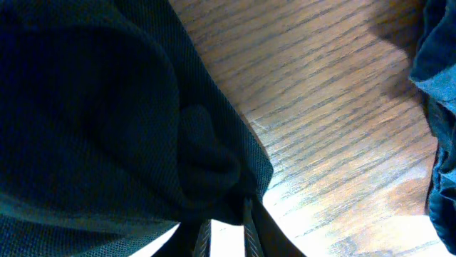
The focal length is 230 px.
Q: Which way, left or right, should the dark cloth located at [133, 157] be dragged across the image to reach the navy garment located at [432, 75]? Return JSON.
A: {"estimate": "right"}
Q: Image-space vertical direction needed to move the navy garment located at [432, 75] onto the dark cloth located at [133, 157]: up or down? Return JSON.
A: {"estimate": "down"}
